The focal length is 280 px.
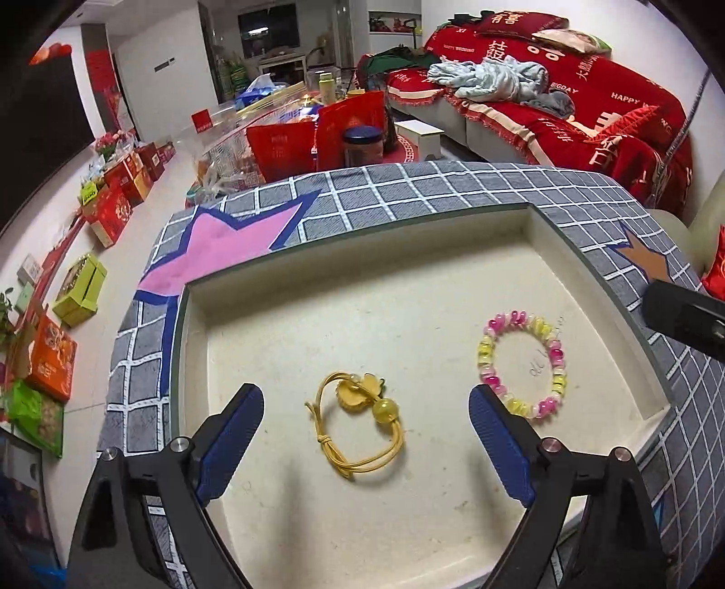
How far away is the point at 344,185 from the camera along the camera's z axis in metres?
0.289

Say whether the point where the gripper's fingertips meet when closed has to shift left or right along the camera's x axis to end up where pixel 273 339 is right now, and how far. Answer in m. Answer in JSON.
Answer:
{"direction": "left", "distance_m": 0.060}

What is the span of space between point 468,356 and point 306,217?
197 mm

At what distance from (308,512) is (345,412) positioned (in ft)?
0.196

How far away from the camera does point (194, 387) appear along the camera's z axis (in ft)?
0.465

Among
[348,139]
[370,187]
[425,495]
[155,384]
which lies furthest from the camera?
[348,139]

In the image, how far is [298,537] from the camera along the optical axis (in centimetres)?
10.5

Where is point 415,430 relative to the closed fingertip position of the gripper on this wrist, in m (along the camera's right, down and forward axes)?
(0.027, 0.029, 0.006)

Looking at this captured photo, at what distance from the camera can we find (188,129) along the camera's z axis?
499 millimetres

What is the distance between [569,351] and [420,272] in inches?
4.92

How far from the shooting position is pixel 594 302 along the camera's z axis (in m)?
0.163

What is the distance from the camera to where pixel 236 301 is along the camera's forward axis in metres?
0.183

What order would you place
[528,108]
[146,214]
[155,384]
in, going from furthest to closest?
[146,214] → [528,108] → [155,384]

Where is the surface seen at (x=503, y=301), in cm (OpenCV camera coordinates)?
(9.8, -0.6, 18.3)

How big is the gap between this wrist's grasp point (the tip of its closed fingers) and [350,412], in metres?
0.026

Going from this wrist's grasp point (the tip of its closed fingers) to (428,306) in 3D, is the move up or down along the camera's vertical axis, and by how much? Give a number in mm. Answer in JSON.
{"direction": "up", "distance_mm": 38}

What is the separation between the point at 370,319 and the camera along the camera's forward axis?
17.9 cm

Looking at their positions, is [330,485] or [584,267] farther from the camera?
[584,267]

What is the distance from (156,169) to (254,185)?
88.32 inches

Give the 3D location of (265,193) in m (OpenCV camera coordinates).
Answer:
(-0.115, -0.134, 0.286)

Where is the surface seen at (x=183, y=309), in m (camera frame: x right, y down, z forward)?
(-0.121, 0.000, 0.157)

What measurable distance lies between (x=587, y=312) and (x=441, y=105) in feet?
5.287

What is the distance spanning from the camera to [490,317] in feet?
0.574

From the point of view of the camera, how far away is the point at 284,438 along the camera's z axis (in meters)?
0.138

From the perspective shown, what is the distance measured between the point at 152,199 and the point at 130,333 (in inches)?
86.73

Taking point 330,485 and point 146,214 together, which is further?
point 146,214
